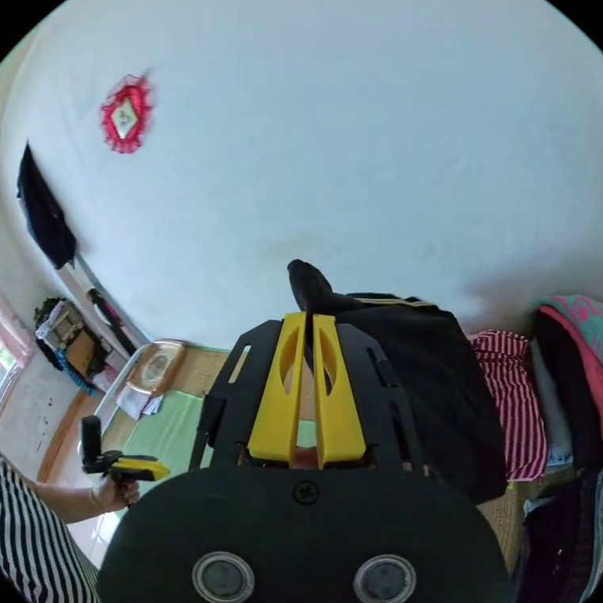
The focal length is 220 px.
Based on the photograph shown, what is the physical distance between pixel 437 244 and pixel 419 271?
0.310ft

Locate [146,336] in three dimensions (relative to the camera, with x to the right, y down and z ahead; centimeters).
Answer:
(-127.5, 26.2, 156.9)

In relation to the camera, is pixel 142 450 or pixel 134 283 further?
pixel 134 283

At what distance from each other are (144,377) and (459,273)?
1.69 metres

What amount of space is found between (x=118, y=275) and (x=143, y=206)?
0.66 meters

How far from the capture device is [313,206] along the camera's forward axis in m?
0.55

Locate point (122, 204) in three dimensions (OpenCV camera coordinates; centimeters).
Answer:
(-74.8, -42.2, 71.5)

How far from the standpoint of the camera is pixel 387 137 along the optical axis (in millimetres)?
385

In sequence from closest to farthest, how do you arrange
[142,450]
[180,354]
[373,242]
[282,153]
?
1. [282,153]
2. [373,242]
3. [142,450]
4. [180,354]

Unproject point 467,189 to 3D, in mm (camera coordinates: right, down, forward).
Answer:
(372, -263, 390)

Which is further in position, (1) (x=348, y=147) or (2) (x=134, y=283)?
(2) (x=134, y=283)

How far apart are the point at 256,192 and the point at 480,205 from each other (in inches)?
22.32

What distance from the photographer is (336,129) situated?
407 mm

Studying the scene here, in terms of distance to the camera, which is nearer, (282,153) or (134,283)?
(282,153)

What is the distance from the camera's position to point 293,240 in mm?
637

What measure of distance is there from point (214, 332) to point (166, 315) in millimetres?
358

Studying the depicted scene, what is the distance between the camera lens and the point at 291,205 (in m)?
0.57

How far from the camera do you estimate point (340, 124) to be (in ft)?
1.30

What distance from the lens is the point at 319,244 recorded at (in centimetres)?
62.2

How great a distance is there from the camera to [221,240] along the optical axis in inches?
28.02

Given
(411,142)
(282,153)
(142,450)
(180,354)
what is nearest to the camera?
(411,142)

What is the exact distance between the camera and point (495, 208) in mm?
383

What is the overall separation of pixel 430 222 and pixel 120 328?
218.3 centimetres
